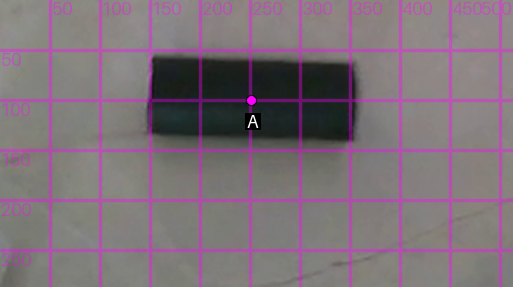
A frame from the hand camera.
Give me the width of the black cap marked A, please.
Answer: 14 mm
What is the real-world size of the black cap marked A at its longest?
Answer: 37 mm
